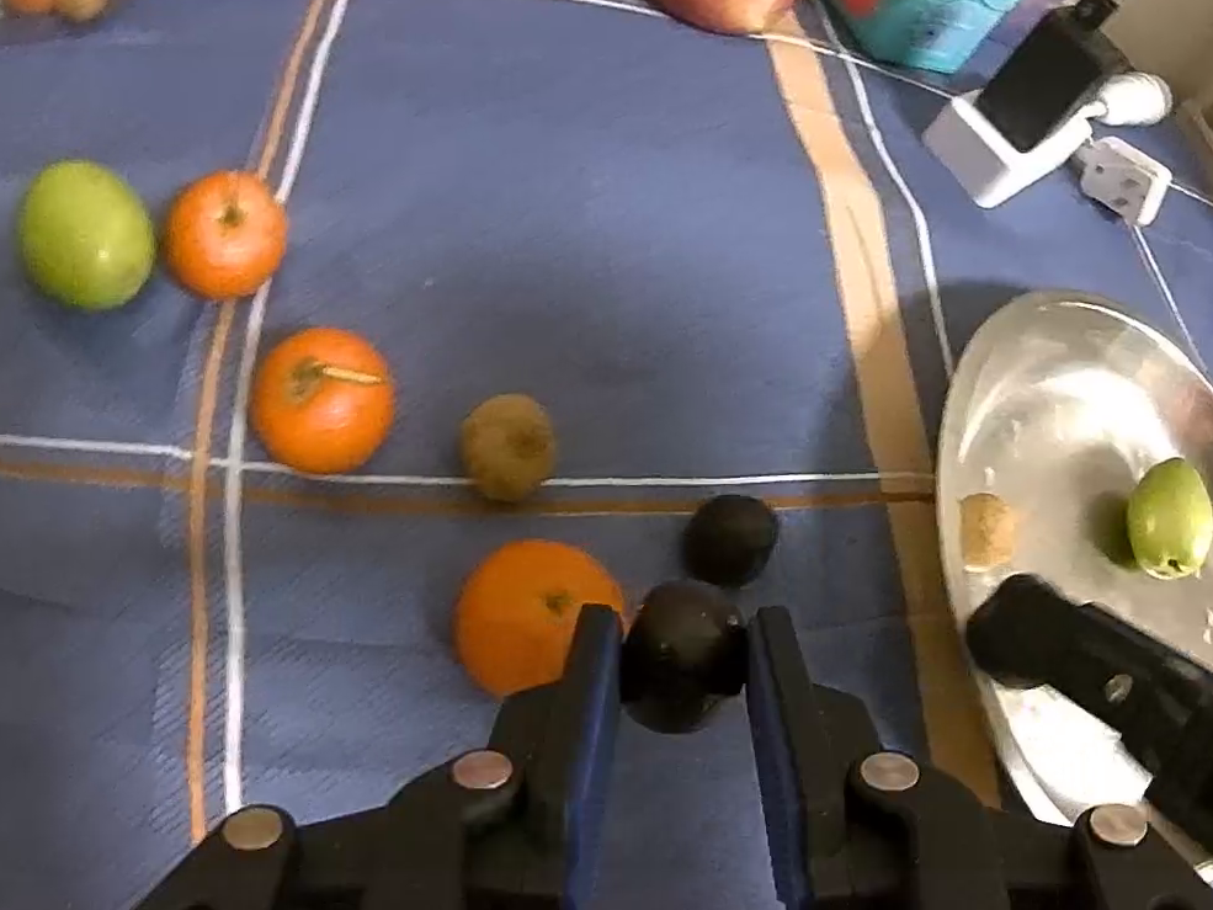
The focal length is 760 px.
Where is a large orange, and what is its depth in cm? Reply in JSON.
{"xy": [521, 602], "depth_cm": 15.9}
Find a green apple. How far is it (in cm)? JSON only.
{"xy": [83, 224], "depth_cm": 15.5}
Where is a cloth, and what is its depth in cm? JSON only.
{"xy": [760, 257], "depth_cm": 26.0}
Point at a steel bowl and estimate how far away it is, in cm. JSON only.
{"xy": [1068, 397], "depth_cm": 28.9}
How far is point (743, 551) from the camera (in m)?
0.194
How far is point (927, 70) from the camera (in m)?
0.375
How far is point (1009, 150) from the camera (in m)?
0.315
